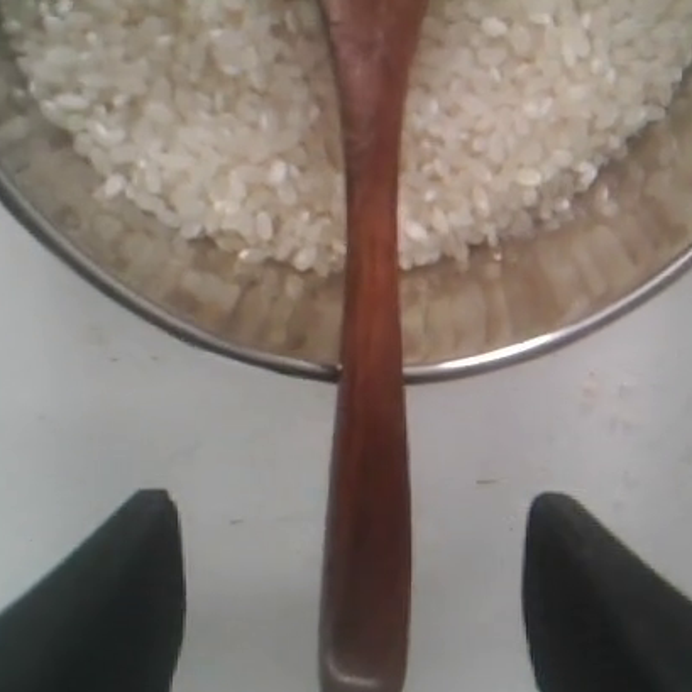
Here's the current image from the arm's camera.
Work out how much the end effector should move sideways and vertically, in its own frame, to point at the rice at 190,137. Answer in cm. Left 2.6 cm, then up 5.9 cm.
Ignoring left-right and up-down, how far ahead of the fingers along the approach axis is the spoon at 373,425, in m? 0.019 m.
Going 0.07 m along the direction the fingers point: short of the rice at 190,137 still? No.
